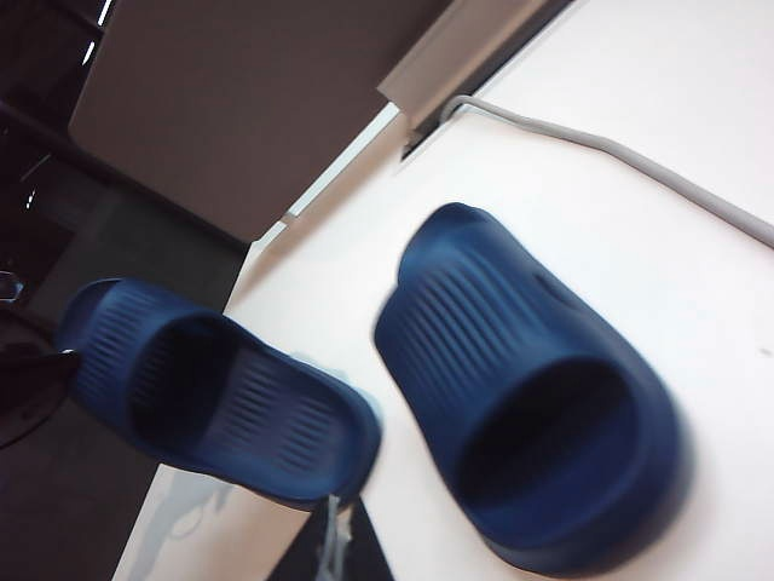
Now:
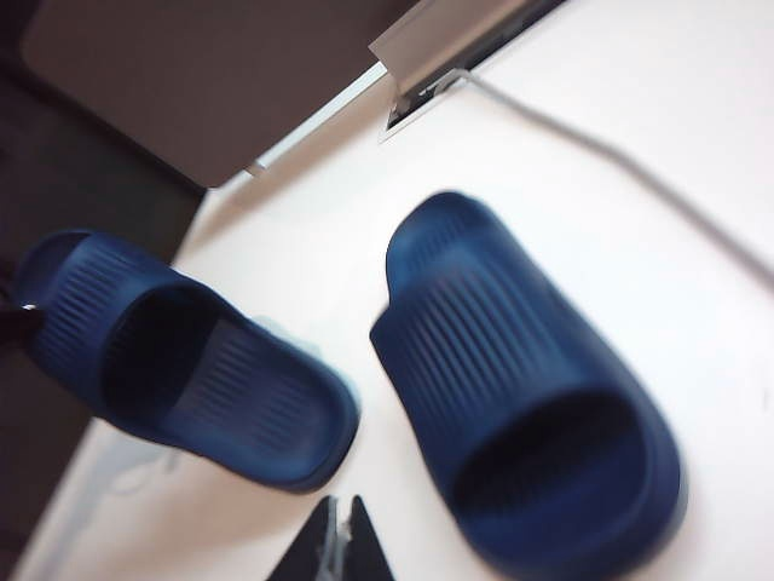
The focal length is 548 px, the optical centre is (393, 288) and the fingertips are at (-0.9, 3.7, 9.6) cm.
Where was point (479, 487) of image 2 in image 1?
[487, 479]
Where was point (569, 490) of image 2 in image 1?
[571, 469]
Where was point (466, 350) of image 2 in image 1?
[455, 339]
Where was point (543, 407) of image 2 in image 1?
[531, 381]
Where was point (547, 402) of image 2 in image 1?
[534, 377]
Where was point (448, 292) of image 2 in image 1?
[434, 286]
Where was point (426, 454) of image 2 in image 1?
[432, 451]
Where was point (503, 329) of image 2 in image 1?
[486, 312]
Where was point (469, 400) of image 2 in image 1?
[463, 387]
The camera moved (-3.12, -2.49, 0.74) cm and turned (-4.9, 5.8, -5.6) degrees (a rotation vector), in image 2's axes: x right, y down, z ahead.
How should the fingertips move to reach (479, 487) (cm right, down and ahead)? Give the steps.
Same point in image 1: (487, 479)
Lens distortion: small
With the camera's turn undone = (487, 479) rotated by (4.9, -5.8, 5.6) degrees = (413, 431)
Shift in x = 413 - 479 = -66 px
Pixels from centre = 413 - 393 = 20 px
Depth = (focal length * move right - pixels from centre * move ahead) / shift = (548 * (-3.12) - 20 * 0.74) / (-66) = (-1709.76 - 14.8) / (-66) = -1724.56 / (-66) = 26.1 cm
Right of the camera = (x - centre x) * depth / focal length = (479 - 393) * 26.1 / 548 = 4.1 cm
Down from the camera = (y - centre y) * depth / focal length = (487 - 288) * 26.1 / 548 = 9.5 cm
Offset = (right, down, depth) - fingertips = (4.1, 9.5, 26.1) - (-0.9, 3.7, 9.6) = (5.0, 5.8, 16.5) cm
Would the fingertips close on that exact spot? no
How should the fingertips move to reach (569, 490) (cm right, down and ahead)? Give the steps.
Same point in image 1: (571, 469)
Lens distortion: small
With the camera's turn undone = (571, 469) rotated by (4.9, -5.8, 5.6) degrees = (493, 427)
Shift in x = 493 - 569 = -76 px
Pixels from centre = 493 - 393 = 100 px
Depth = (focal length * move right - pixels from centre * move ahead) / shift = (548 * (-3.12) - 100 * 0.74) / (-76) = (-1709.76 - 74) / (-76) = -1783.76 / (-76) = 23.5 cm
Right of the camera = (x - centre x) * depth / focal length = (569 - 393) * 23.5 / 548 = 7.5 cm
Down from the camera = (y - centre y) * depth / focal length = (490 - 288) * 23.5 / 548 = 8.7 cm
Offset = (right, down, depth) - fingertips = (7.5, 8.7, 23.5) - (-0.9, 3.7, 9.6) = (8.4, 5.0, 13.9) cm
Would the fingertips close on that exact spot? no
